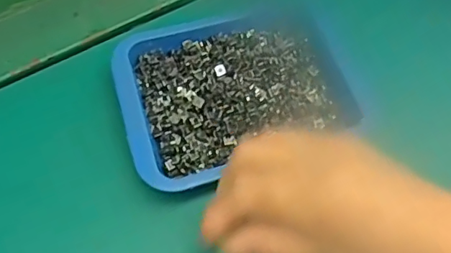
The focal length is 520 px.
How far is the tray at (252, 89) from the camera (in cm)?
36.0
